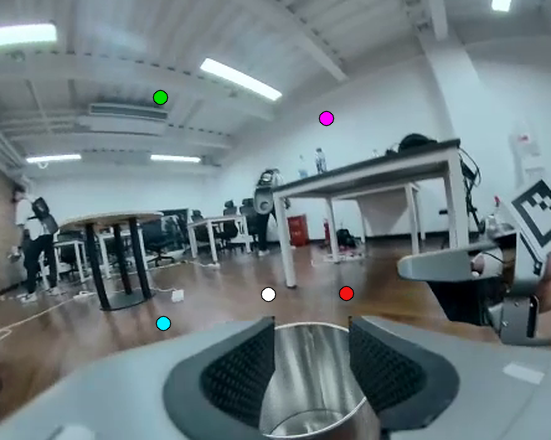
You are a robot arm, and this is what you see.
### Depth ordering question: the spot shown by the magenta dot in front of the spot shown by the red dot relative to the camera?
nope

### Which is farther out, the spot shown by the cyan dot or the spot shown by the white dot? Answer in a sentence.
Comparing the spot shown by the white dot and the spot shown by the cyan dot, the more distant object is the spot shown by the white dot.

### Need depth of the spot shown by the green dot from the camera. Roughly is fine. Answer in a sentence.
From the lens, the spot shown by the green dot is about 294 cm away.

